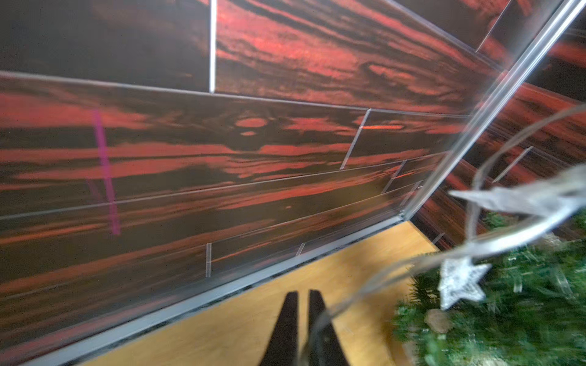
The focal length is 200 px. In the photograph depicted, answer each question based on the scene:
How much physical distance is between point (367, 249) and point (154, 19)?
64.0cm

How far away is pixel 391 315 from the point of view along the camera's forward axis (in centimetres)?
49.2

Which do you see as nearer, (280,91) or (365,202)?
(280,91)

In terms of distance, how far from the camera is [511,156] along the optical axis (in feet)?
1.853

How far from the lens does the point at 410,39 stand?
27.3cm

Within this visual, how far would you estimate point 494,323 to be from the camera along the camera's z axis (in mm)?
248

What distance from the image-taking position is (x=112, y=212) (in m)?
0.208

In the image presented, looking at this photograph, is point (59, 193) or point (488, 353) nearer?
point (59, 193)

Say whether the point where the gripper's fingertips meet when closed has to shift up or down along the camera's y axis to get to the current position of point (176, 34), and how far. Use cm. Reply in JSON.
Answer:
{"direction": "up", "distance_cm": 15.3}

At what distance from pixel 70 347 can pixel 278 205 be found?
1.182ft

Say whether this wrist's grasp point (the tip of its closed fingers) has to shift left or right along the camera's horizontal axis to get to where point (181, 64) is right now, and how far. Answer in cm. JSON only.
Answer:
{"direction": "left", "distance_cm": 9.3}

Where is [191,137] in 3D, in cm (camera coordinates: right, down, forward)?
(-10.7, -4.4, 20.3)

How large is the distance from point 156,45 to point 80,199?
0.489ft

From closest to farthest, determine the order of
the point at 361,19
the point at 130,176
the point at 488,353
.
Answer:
the point at 130,176 → the point at 361,19 → the point at 488,353

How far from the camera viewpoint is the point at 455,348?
26.4 centimetres

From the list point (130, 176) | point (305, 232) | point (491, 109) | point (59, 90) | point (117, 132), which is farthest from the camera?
point (491, 109)

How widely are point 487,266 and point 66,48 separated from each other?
446mm

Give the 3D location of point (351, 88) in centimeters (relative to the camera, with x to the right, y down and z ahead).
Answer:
(6.9, -12.1, 27.3)

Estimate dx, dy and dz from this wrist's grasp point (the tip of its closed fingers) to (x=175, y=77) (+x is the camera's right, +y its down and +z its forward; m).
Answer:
(-0.100, -0.131, 0.069)

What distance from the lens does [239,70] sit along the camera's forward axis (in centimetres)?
18.7

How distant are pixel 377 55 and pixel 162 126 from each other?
25.7 cm

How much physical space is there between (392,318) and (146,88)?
596 millimetres

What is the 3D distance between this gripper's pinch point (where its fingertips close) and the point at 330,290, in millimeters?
445

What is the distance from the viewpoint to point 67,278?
0.750 ft

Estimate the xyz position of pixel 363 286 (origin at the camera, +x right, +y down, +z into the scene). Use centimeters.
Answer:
(15.7, 23.6, 50.8)

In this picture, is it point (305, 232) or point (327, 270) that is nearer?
point (305, 232)

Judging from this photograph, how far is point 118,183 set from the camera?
0.194m
